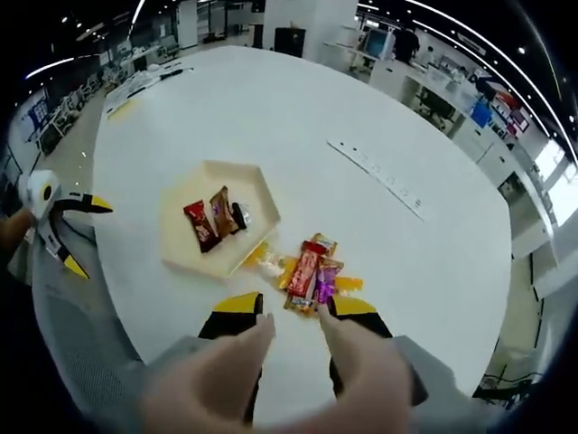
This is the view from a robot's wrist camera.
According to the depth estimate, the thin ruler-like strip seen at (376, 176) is 40 cm from the camera.
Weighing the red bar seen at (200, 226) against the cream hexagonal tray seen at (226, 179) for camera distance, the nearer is the red bar.
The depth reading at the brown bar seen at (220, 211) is 27 cm.
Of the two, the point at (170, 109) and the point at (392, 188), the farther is the point at (170, 109).
